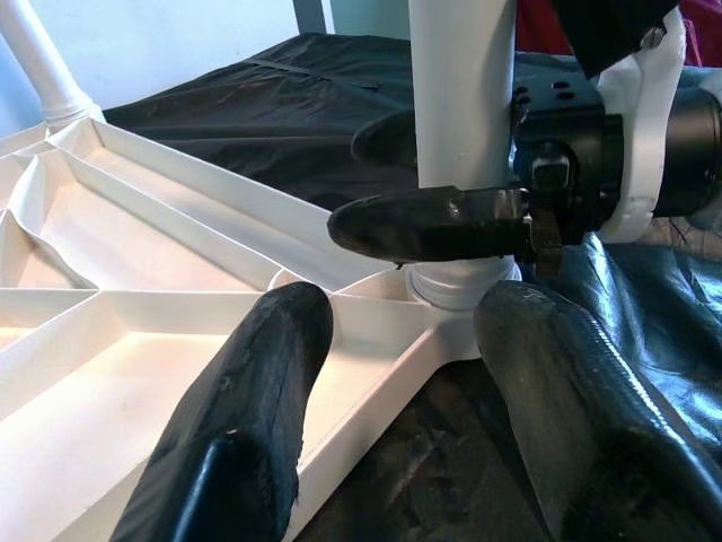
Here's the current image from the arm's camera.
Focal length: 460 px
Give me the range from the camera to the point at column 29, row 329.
227 millimetres.
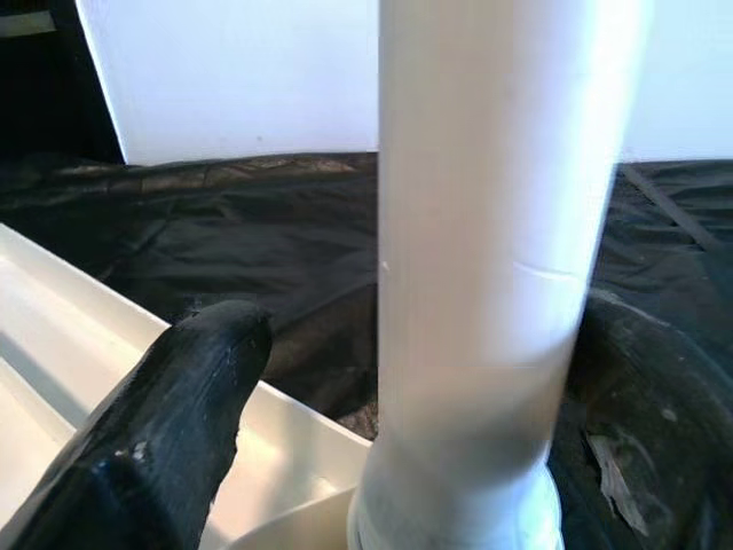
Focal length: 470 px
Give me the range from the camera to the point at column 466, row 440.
74 millimetres.
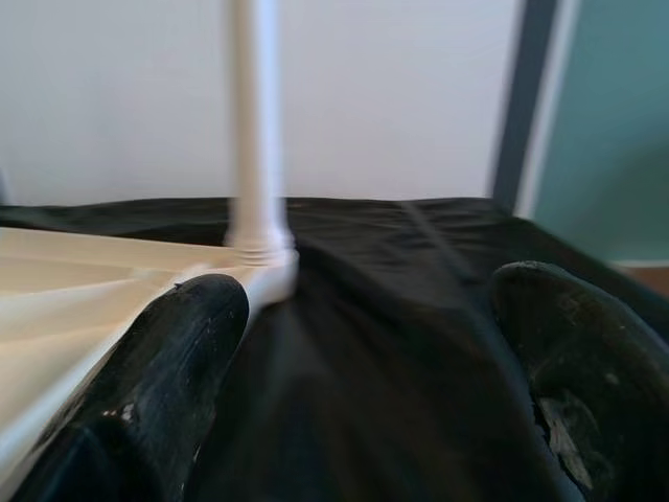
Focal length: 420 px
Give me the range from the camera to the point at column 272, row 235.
327 millimetres.
